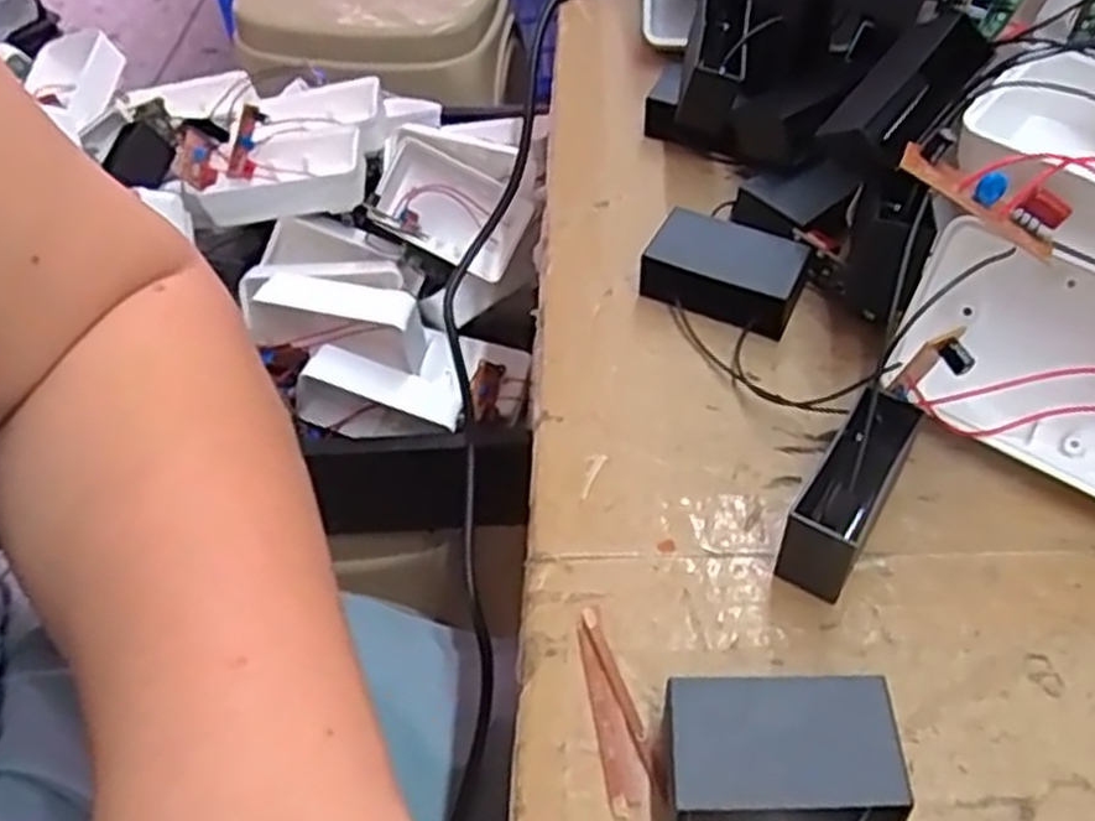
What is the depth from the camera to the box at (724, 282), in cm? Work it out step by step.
Edges: (647, 245), (799, 296)
Physical size parallel to the image plane: about 5.2 cm
Size in the image = sqrt((799 - 647)^2 + (296 - 245)^2) = 160 px
Focal length: about 960 px
Depth = focal length * physical size / size in the image = 960 * 5.2 / 160 = 31.2 cm
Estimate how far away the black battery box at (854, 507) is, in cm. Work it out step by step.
Edges: (894, 396), (798, 587)
Physical size parallel to the image plane: about 5.6 cm
Size in the image = sqrt((894 - 798)^2 + (587 - 396)^2) = 214 px
Depth = focal length * physical size / size in the image = 960 * 5.6 / 214 = 25.1 cm
